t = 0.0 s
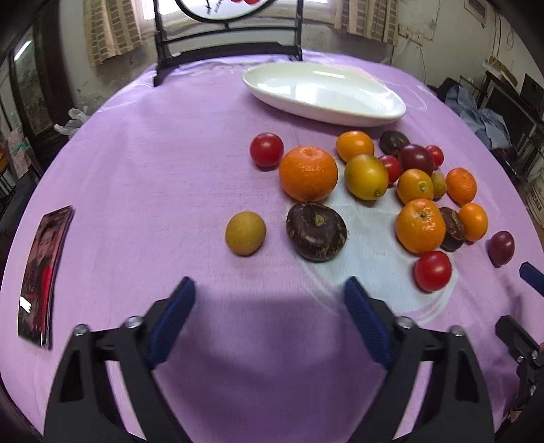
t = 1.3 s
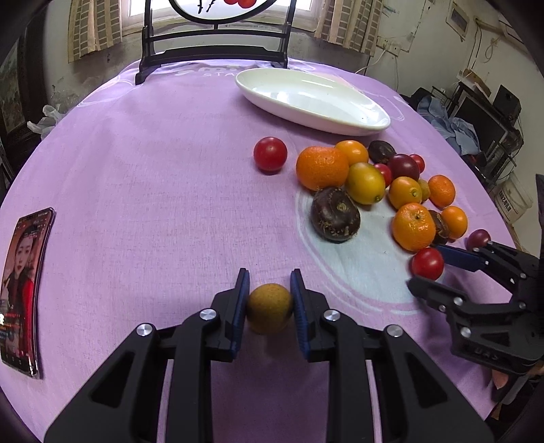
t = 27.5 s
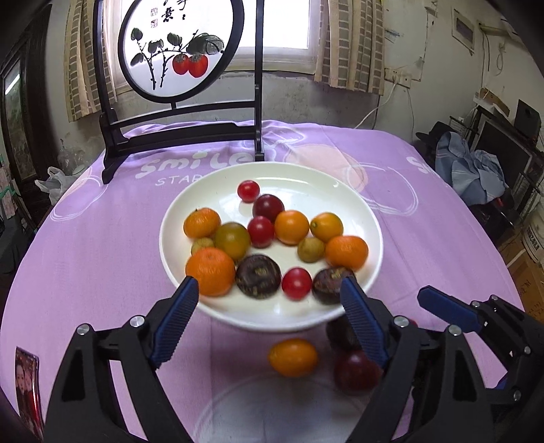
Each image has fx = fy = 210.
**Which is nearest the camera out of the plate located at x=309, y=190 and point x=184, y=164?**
The plate located at x=309, y=190, it seems.

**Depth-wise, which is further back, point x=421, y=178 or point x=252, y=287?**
Point x=421, y=178, it's more distant.

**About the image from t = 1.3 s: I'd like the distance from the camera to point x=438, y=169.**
27.1cm from the camera.

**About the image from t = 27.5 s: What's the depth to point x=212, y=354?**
Maybe 15.4cm.

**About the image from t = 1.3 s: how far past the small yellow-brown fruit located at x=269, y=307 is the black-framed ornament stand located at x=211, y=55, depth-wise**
Roughly 27.3cm farther from the camera.

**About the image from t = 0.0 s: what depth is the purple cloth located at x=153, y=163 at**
I'd estimate 19.0cm.

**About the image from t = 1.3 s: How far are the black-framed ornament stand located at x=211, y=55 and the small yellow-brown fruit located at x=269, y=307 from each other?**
Just about 54.7cm.

